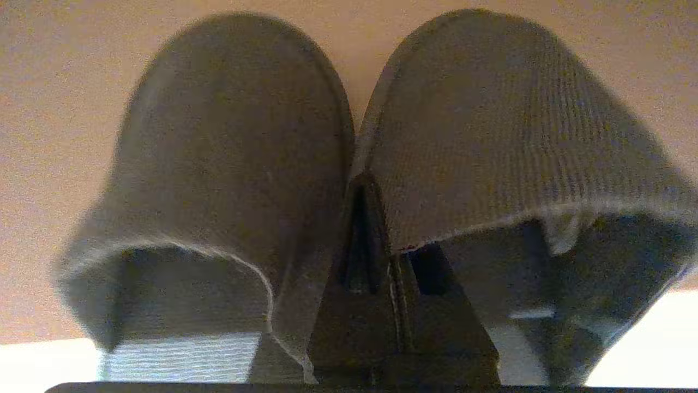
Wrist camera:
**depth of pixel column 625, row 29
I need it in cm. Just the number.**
19.3

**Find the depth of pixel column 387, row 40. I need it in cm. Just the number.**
18.4

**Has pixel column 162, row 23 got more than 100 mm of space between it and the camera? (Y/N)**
Y

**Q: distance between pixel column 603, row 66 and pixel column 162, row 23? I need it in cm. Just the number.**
23.5

